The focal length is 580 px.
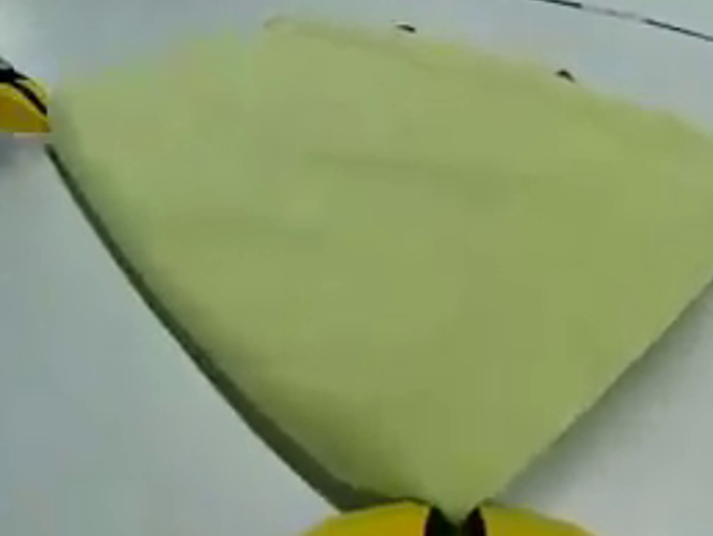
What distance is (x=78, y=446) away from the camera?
0.506 feet

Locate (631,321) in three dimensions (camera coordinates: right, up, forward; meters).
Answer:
(0.073, -0.015, 0.144)

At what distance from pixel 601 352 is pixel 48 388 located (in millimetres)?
169

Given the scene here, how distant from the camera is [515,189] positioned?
19.8 cm

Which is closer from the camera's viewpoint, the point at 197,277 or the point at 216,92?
the point at 197,277

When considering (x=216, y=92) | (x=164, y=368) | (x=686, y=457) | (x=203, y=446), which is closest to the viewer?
(x=686, y=457)

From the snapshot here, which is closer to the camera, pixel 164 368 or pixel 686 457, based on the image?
pixel 686 457

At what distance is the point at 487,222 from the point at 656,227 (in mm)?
56

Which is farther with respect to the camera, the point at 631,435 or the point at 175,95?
the point at 175,95

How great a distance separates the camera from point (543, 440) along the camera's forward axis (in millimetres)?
124

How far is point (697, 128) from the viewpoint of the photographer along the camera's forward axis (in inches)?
8.87

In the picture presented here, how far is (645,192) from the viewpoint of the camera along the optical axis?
0.608ft

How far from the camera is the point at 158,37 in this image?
18.14 inches

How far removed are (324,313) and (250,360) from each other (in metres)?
0.025

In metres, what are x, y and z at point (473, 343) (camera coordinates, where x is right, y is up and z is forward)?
(0.030, -0.020, 0.148)

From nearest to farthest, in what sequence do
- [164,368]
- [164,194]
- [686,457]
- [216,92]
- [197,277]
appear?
[686,457], [164,368], [197,277], [164,194], [216,92]

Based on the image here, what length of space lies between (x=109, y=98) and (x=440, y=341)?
0.949ft

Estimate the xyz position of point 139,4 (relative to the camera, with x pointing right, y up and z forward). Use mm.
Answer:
(-263, 299, 600)

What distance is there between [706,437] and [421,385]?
0.075 meters

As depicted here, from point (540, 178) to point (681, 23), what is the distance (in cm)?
26.3

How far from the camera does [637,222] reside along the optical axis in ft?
0.570

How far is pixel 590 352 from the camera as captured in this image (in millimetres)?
139

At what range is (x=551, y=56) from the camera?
0.315m
